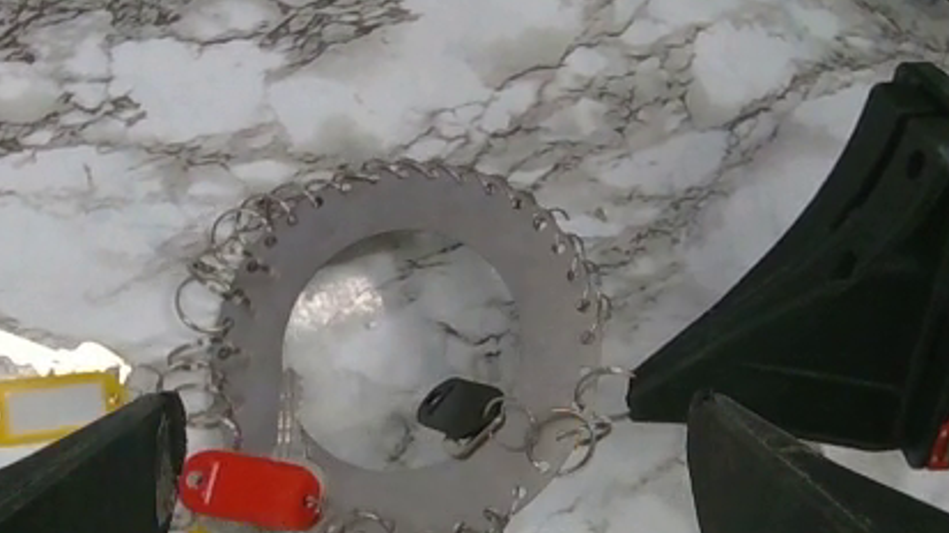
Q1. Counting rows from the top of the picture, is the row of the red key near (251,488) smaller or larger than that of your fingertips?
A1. larger

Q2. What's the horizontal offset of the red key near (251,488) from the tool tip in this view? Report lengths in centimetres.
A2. left 6.5 centimetres

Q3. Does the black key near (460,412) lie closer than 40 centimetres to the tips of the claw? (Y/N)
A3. Y

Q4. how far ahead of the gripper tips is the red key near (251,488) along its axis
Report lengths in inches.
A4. approx. 2.4 inches

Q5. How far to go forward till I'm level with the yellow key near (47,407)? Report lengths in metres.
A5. approx. 0.087 metres

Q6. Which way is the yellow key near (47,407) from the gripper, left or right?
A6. left

